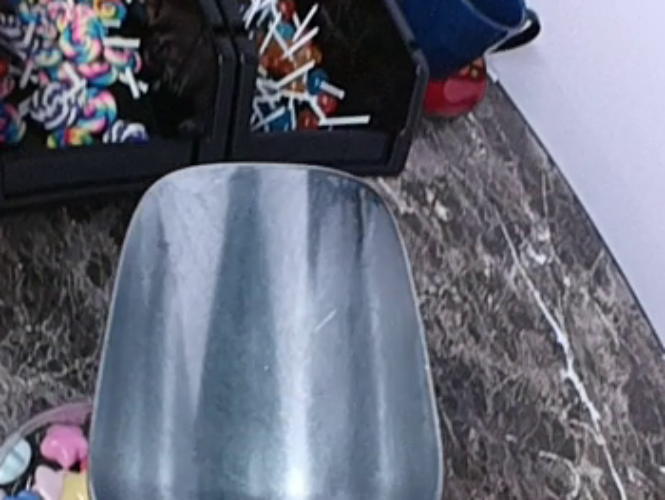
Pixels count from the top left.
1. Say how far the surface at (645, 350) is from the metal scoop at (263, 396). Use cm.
56.3 cm
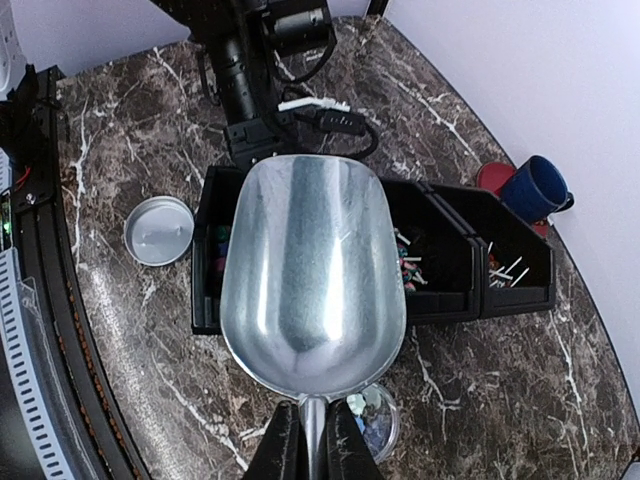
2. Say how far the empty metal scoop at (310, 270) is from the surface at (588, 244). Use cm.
61.1 cm
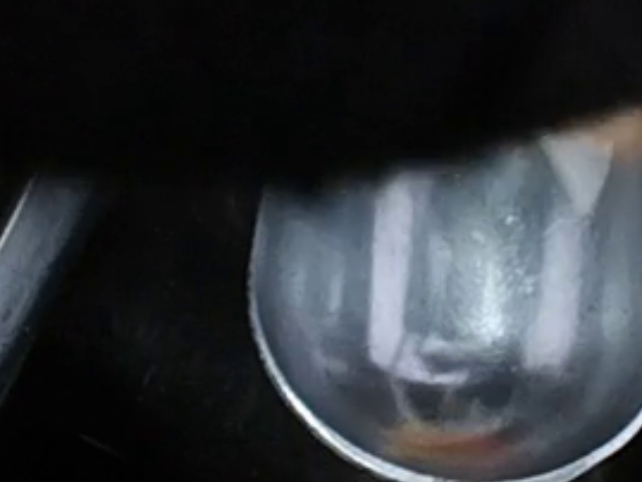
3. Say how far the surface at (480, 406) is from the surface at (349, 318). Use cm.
2.2 cm
